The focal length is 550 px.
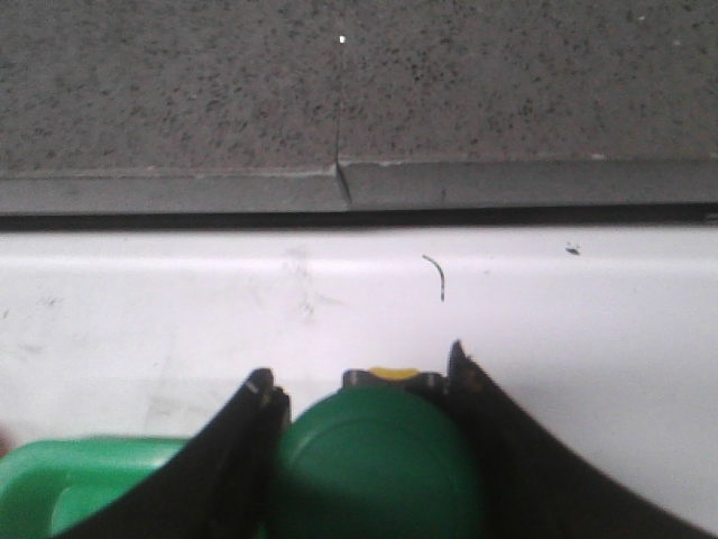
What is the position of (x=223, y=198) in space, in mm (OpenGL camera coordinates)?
(-58, 26, -245)

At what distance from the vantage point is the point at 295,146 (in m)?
0.22

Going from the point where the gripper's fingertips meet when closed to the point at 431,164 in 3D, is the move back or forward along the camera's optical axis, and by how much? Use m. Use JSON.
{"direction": "forward", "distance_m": 0.096}

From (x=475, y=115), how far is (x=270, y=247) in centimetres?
14.3

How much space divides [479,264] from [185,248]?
164mm

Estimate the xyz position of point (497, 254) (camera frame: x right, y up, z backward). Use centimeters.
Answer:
(7.5, 0.1, -29.2)

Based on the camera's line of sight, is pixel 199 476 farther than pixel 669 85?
No

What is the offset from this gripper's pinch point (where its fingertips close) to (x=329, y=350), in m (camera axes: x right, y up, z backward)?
(-0.017, -0.017, -0.172)

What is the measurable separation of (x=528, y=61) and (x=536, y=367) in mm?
144

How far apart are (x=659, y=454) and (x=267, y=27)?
0.26 m

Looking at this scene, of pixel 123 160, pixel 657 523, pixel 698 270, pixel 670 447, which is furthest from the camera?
pixel 698 270

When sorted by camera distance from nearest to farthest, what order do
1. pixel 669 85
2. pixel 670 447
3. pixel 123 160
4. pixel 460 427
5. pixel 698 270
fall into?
1. pixel 460 427
2. pixel 669 85
3. pixel 123 160
4. pixel 670 447
5. pixel 698 270

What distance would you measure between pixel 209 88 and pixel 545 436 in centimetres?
20.0

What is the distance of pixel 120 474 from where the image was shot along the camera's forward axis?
256 mm

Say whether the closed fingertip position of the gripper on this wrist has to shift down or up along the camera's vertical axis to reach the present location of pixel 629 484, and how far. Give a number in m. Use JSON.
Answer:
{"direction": "down", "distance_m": 0.072}

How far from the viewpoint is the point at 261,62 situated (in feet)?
0.77

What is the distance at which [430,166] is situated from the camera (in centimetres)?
21.4

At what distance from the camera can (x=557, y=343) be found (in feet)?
0.90

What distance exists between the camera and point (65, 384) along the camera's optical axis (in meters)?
0.30

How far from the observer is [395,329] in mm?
288

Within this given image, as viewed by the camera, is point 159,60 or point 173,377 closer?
point 159,60

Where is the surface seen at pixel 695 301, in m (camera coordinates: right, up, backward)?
(0.166, -0.022, -0.272)

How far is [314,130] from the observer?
221 mm

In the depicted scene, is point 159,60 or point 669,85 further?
point 159,60

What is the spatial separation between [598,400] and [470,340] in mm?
65

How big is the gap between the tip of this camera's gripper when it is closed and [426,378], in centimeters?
1.5

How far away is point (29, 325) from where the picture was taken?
0.31 m
